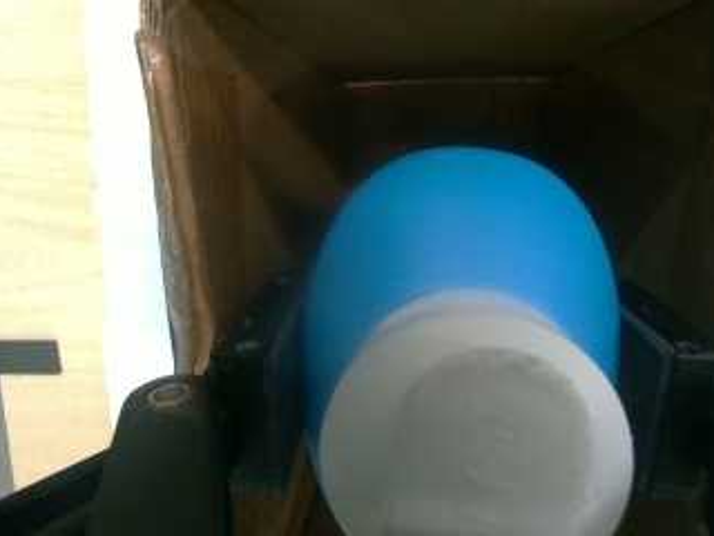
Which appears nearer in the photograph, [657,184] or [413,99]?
[657,184]

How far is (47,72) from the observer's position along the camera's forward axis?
0.270m

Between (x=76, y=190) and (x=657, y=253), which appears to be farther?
(x=76, y=190)

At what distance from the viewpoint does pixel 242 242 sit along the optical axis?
0.080 meters

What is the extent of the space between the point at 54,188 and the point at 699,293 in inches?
12.10

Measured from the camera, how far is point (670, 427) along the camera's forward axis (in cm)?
7.0

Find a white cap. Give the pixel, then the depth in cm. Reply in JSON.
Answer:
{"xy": [476, 412], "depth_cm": 5.5}

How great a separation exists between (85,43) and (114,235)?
97mm

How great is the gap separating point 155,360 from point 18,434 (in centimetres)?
11.6

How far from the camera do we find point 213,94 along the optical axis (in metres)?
0.067

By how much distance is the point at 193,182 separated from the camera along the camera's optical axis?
0.207 ft

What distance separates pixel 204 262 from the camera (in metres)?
0.067

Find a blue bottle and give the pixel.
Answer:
(460, 278)

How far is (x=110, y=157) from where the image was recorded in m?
0.260

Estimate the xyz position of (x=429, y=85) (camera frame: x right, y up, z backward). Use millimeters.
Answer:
(33, 82, -216)

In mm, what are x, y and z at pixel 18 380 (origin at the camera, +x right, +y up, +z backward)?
(-203, -68, -308)

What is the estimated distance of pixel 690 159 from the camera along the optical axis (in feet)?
0.245

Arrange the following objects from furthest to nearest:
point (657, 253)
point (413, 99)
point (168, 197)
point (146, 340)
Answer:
point (146, 340) > point (413, 99) > point (657, 253) > point (168, 197)

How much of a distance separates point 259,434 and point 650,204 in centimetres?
8.1
